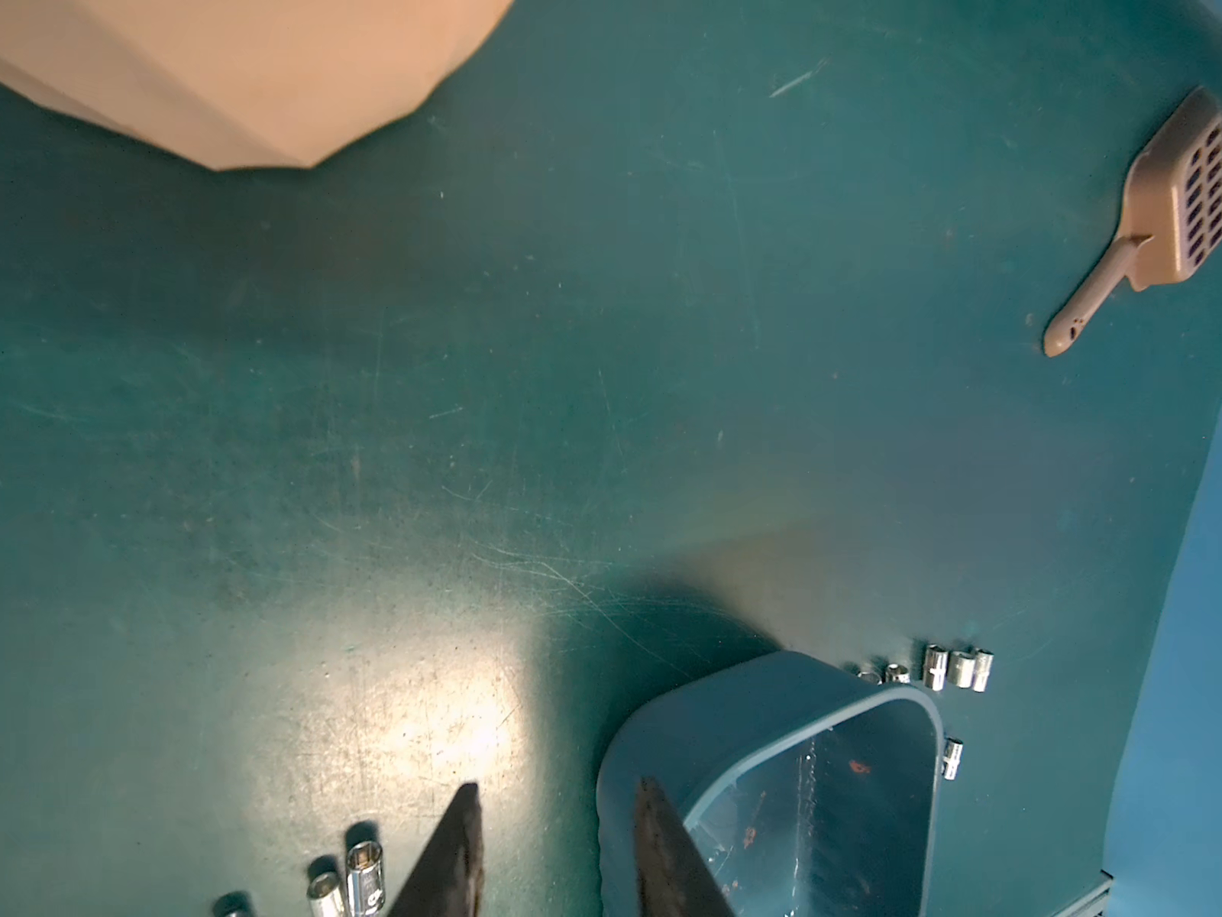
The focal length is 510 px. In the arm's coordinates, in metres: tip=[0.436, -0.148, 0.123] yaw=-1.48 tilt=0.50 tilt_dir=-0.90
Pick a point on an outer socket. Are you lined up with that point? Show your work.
Outer socket: pixel (935, 657)
Spot straight below the gripper: (440, 565)
Offset right in the image ≈ 0.314 m
Offset up in the image ≈ -0.108 m
Image right, in the arm's axes = (cos(yaw), sin(yaw)) = (cos(-1.48), sin(-1.48)) = (0.091, -0.996)
Image up, in the arm's axes = (-sin(yaw), cos(yaw)) = (0.996, 0.091)
Move = offset right · image right + offset up · image up = 0.314 · (0.091, -0.996) + (-0.108) · (0.996, 0.091) = (-0.079, -0.323) m
New position = tip + move = (0.436, -0.148) + (-0.079, -0.323) = (0.357, -0.471) m
Length of the move = √((-0.079)² + (-0.323)²) = 0.333 m
Lined up (within 0.02 m)? 0.333 ≥ 0.02, so no
